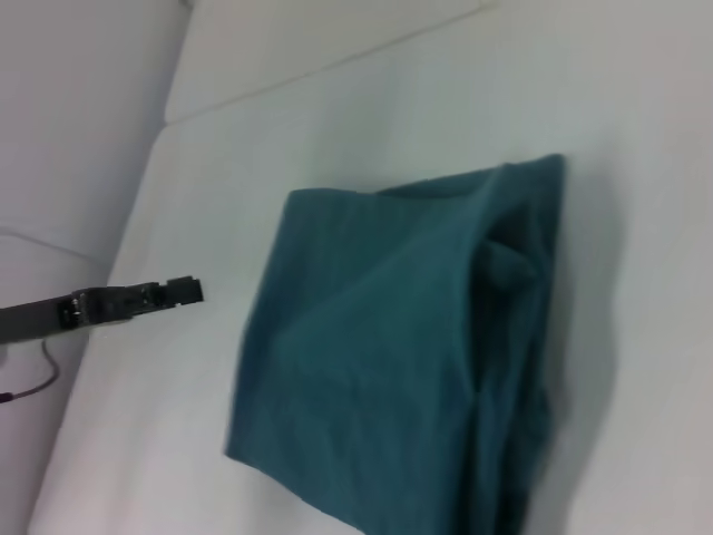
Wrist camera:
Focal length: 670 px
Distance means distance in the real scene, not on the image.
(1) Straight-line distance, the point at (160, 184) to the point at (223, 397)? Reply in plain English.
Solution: The real-world distance between the point at (160, 184) and the point at (223, 397) is approximately 15.2 in.
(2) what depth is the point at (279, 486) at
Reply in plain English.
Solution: From the viewpoint of this photo, the point at (279, 486) is 19.6 in away.
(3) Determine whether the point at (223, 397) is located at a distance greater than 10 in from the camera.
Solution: Yes
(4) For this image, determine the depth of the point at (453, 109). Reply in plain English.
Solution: From the lens, the point at (453, 109) is about 19.0 in away.
